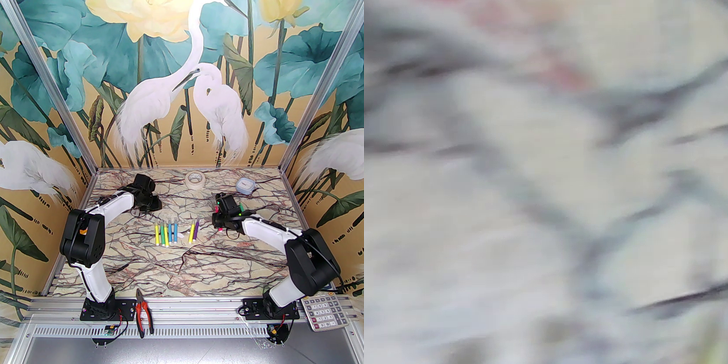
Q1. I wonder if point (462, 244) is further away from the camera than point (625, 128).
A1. No.

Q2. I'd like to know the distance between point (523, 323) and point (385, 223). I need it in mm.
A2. 59 mm.

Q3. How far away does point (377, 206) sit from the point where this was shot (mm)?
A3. 147 mm.

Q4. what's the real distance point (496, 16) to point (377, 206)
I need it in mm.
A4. 62 mm.

